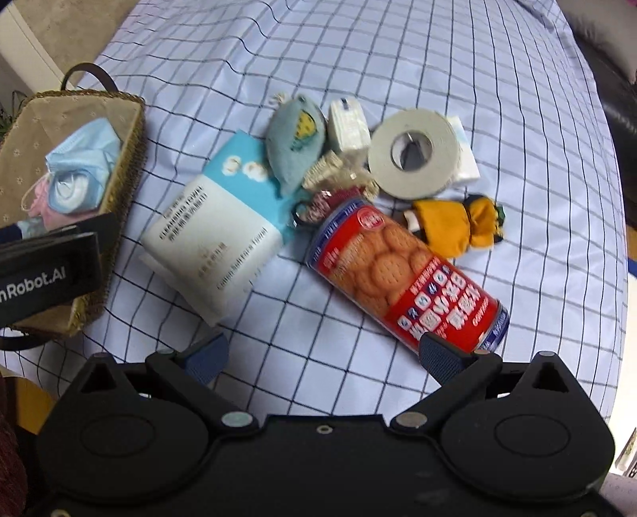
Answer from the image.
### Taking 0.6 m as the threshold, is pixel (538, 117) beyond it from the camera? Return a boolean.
False

